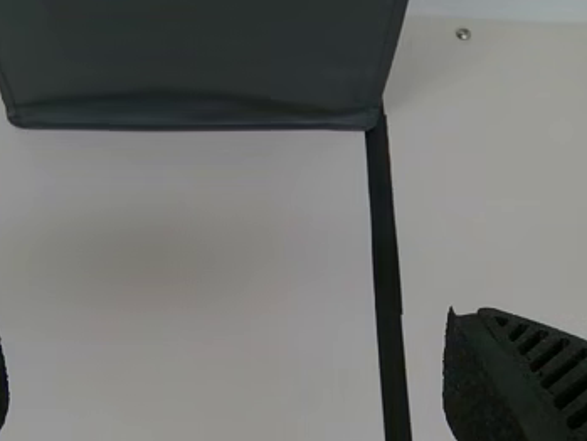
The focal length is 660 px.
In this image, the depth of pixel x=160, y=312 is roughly 45.6 cm.
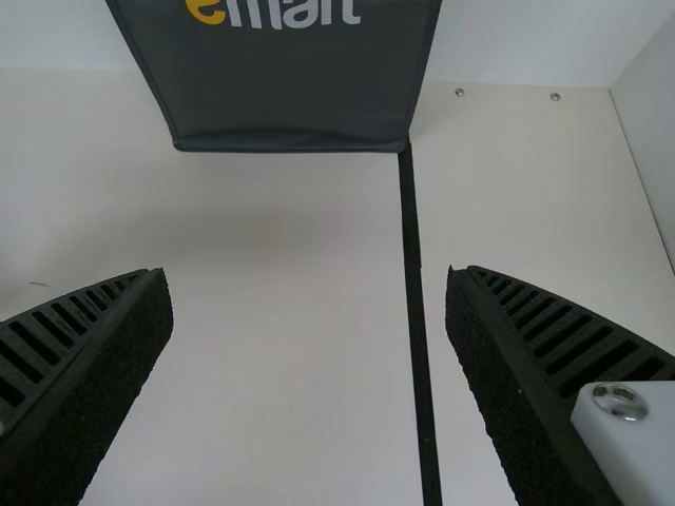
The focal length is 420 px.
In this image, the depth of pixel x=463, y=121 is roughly 56.5 cm.
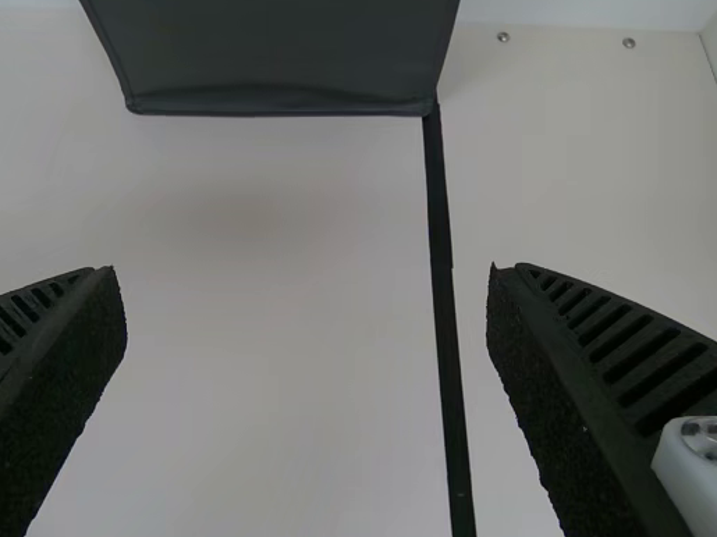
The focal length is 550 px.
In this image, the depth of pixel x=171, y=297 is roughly 44.6 cm.
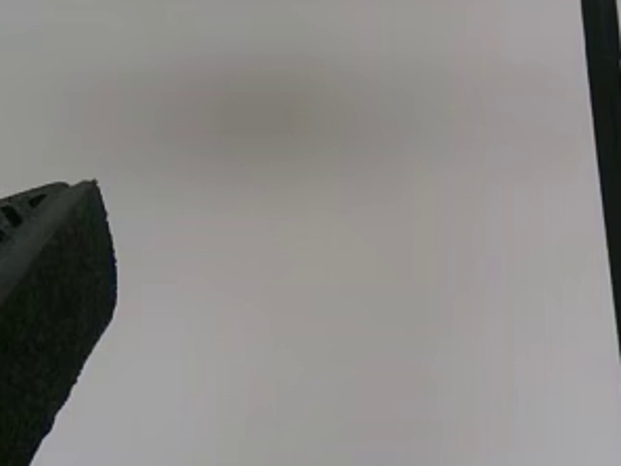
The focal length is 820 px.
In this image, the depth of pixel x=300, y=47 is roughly 43.6 cm.
